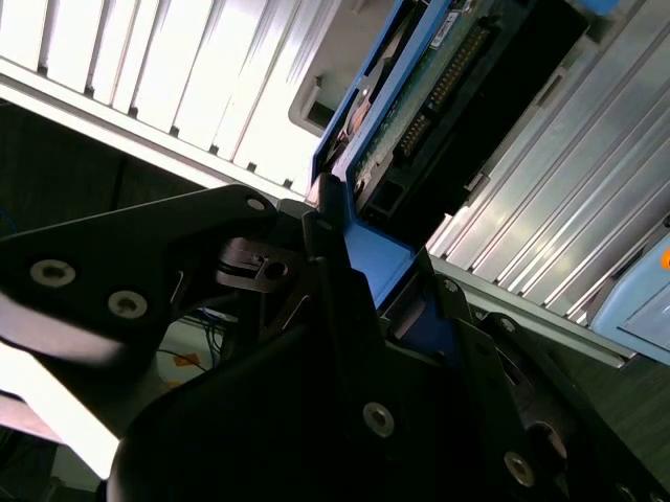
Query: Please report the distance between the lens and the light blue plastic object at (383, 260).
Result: 13.9 centimetres
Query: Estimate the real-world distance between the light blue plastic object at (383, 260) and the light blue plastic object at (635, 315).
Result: 49.2 centimetres
